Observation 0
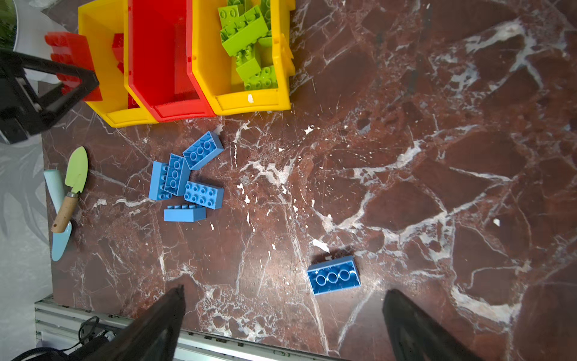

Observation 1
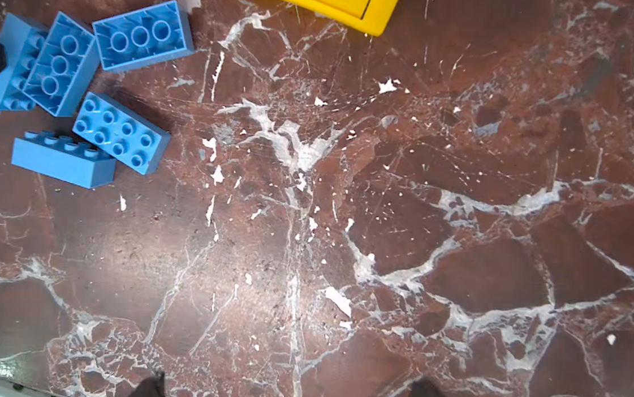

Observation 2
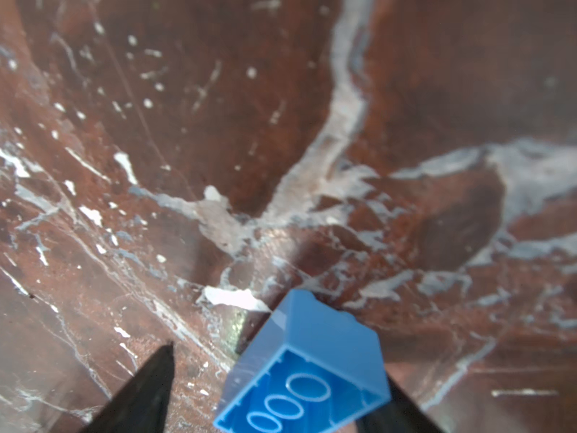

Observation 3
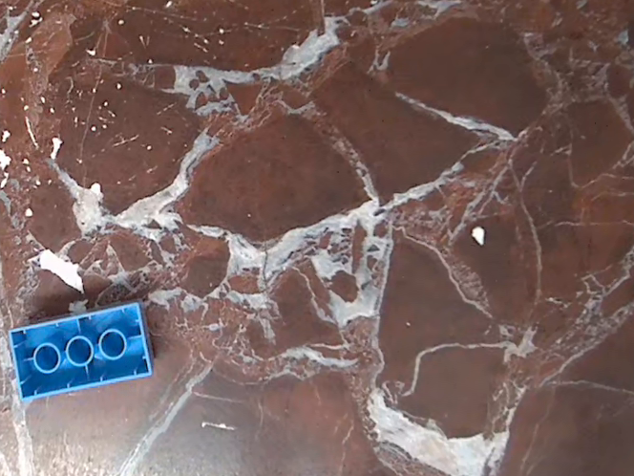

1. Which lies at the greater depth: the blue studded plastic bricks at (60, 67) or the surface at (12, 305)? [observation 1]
The surface at (12, 305)
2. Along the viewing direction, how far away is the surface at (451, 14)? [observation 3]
33.8 cm
